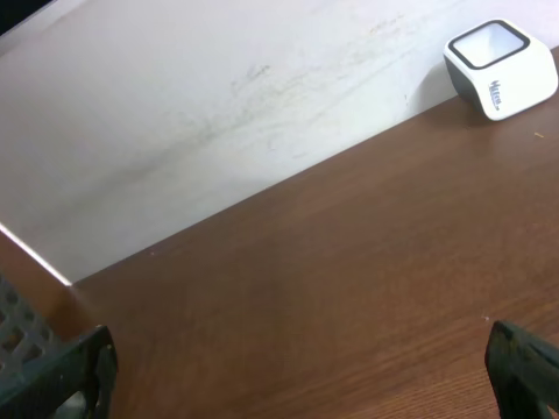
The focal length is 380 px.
Going straight from the surface at (x=268, y=87) to the surface at (x=390, y=101) covers 19.0 cm.
The surface at (x=125, y=325) is farther from the camera than the surface at (x=552, y=400) by 44.4 cm.
Of the surface at (x=492, y=289) and the surface at (x=268, y=87), the one sitting further away is the surface at (x=268, y=87).
